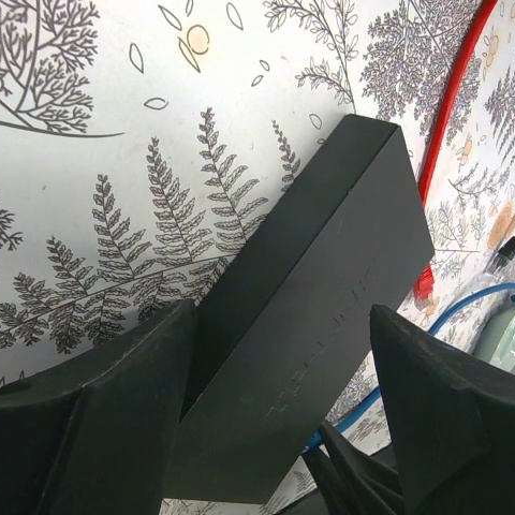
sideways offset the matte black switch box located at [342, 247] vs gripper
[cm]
right 2.3

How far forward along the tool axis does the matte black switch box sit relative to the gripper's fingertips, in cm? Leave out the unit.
2.7

